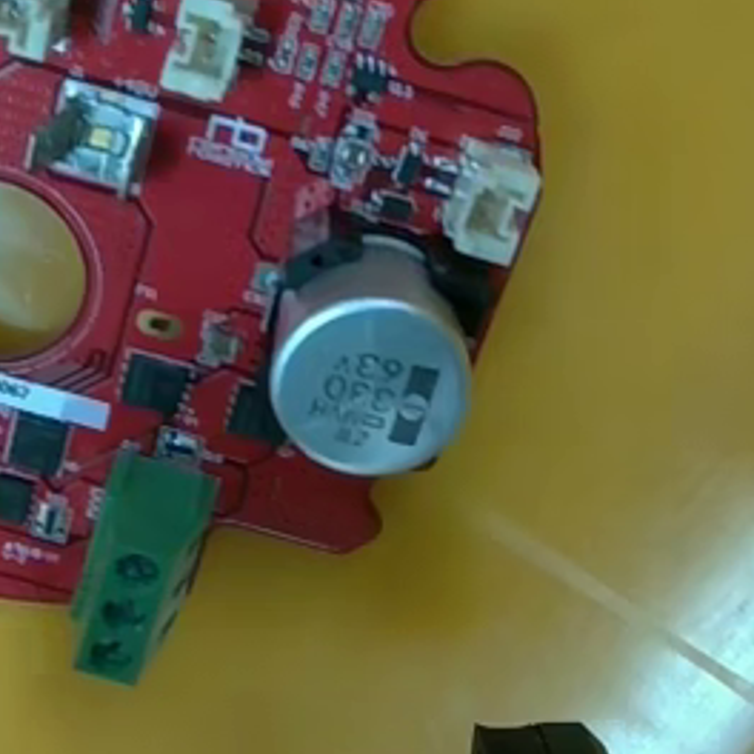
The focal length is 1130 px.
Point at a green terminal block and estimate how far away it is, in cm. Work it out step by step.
Position in the image: (147, 538)
Edge pixels: (108, 679), (169, 465)
Span in pixels = sqrt((169 - 108)^2 + (679 - 465)^2) = 223 px
True span ≈ 2.0 cm
Distance from the camera = focal length * true span / span in pixels = 1130 * 2.0 / 223 = 10.1 cm
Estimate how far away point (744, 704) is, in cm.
12.1
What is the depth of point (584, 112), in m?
0.107
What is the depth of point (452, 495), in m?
0.117
